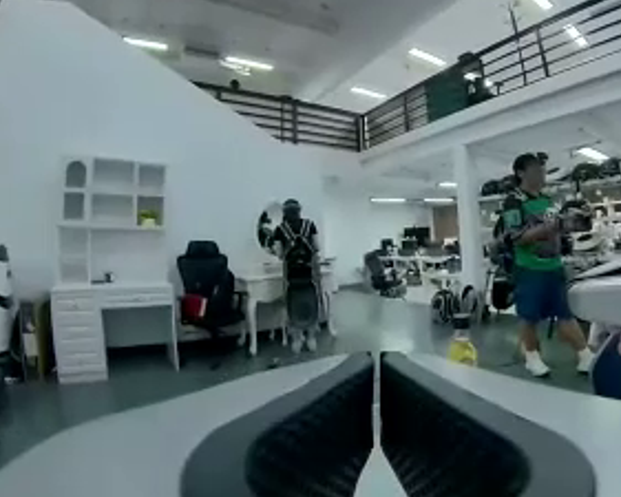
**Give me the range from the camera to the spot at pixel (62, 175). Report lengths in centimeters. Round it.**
273 cm

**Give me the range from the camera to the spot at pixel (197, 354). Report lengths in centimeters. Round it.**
337 cm

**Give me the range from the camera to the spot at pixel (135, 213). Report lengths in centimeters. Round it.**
307 cm

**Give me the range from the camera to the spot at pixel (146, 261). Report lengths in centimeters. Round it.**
319 cm

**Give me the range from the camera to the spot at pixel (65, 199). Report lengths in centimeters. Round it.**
276 cm

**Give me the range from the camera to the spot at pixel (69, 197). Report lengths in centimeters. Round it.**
278 cm

